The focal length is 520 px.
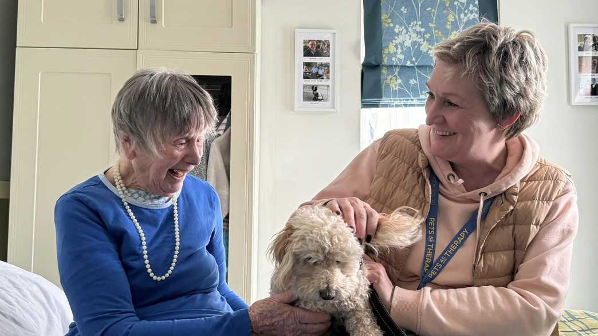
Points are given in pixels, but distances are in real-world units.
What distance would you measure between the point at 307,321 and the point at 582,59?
2956 millimetres

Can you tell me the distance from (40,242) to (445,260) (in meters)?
2.05

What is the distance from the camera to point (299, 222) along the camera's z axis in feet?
3.60

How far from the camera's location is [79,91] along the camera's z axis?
258cm

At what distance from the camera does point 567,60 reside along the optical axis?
10.7ft

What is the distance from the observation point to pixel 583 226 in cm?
322

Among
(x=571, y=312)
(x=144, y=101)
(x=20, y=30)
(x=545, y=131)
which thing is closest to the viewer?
(x=144, y=101)

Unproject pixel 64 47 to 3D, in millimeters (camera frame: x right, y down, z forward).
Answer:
(-1148, -592, 2570)

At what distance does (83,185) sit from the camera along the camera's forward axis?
1.27m

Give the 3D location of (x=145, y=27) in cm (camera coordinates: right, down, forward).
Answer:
(-76, -70, 259)

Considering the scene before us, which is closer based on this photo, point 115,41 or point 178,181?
point 178,181

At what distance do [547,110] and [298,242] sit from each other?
2747mm

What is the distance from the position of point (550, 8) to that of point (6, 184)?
3.28 meters

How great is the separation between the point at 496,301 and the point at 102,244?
0.90m

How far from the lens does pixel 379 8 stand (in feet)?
10.7

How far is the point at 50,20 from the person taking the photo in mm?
2561

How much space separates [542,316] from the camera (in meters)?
1.18

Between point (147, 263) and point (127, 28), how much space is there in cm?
167

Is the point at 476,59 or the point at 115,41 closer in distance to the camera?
the point at 476,59

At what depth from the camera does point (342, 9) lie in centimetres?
323

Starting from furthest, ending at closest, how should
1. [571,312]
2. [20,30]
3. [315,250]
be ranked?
[20,30]
[571,312]
[315,250]

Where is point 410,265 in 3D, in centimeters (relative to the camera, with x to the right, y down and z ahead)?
(28, 24, 131)

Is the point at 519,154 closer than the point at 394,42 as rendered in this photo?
Yes
